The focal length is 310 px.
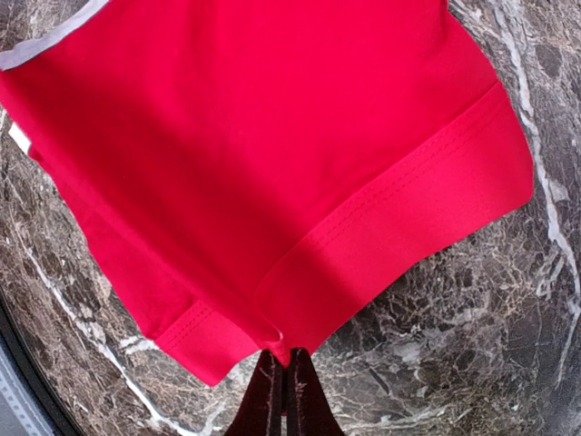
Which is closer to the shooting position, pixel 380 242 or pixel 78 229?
pixel 380 242

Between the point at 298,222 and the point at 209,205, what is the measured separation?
1.31 inches

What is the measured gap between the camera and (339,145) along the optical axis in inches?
4.19

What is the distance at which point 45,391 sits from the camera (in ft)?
0.576

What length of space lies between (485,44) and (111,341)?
0.236 metres

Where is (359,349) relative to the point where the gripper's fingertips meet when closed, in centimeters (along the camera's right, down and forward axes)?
(3.2, 0.3, 2.7)

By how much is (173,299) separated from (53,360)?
0.142 m

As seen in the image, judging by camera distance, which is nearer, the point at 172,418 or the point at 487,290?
the point at 487,290

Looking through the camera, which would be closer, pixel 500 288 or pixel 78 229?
pixel 500 288

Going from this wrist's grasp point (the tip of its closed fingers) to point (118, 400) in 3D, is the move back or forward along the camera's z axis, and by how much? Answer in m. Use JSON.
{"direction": "back", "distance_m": 0.023}

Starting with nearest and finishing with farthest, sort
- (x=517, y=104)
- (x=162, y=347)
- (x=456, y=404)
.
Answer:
(x=456, y=404) → (x=517, y=104) → (x=162, y=347)

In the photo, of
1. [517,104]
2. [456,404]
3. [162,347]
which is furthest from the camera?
[162,347]

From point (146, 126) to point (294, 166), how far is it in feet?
0.203

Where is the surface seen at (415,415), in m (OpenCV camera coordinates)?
(0.064, 0.094, 0.119)

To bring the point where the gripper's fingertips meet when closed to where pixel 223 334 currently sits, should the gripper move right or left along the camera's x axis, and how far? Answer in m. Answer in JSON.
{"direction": "left", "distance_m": 0.025}

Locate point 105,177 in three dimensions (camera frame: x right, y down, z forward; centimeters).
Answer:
(-6.6, -1.5, 10.3)

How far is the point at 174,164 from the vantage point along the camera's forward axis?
0.113 m

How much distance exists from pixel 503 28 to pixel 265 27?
10.3cm

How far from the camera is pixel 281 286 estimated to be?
0.111 metres

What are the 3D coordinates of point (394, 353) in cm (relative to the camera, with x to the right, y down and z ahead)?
(4.8, 5.8, 11.8)

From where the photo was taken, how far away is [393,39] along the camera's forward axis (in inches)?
3.78

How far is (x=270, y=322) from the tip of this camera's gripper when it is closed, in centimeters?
2.0

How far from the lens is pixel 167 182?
0.111m

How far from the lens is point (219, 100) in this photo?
0.364 ft

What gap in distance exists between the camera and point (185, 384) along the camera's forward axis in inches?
5.55

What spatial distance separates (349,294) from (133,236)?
8.1cm

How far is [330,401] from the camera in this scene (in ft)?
0.414
